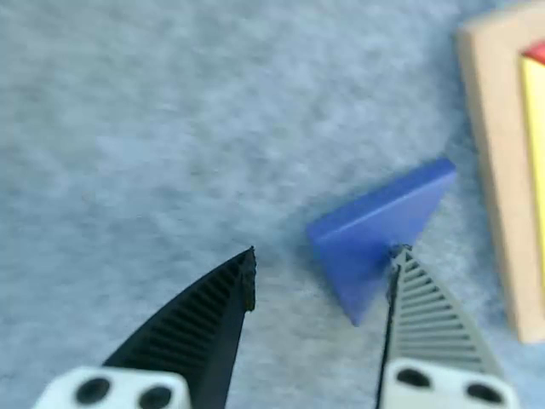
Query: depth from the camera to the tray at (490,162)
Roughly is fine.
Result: That's 10 cm.
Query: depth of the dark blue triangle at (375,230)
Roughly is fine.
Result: That's 12 cm.
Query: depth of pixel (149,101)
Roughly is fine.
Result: That's 10 cm.
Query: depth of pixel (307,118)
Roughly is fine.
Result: That's 11 cm.
